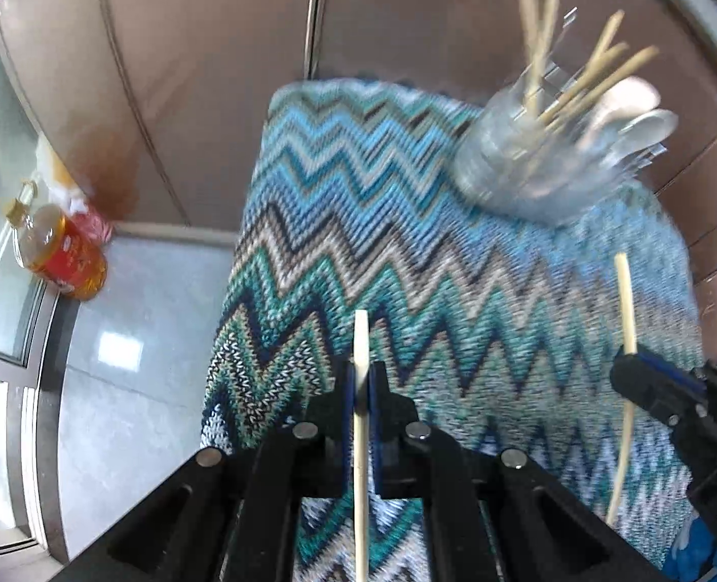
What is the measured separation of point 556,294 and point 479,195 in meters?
0.10

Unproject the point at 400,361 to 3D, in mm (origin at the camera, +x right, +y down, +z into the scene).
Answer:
(25, 43, 184)

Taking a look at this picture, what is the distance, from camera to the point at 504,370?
191 mm

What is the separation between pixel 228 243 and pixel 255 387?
1.931 ft

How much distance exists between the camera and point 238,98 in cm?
31.6

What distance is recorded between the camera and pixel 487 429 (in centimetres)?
17.5

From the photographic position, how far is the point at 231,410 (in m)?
0.15

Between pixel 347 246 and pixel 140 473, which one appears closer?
pixel 347 246

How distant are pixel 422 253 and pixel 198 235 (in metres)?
0.61

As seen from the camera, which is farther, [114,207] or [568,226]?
[114,207]

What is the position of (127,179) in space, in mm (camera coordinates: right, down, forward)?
(-448, -215, 451)

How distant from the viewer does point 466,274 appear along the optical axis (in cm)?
21.3

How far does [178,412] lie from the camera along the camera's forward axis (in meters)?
0.56

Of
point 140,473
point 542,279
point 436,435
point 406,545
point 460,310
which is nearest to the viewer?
point 436,435

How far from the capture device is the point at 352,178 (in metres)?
0.23

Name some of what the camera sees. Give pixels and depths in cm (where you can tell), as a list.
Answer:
- oil bottle [58,251]
- pale wooden chopstick [360,347]: 12.1 cm

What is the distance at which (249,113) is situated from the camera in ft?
1.11

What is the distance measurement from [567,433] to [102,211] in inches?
36.18
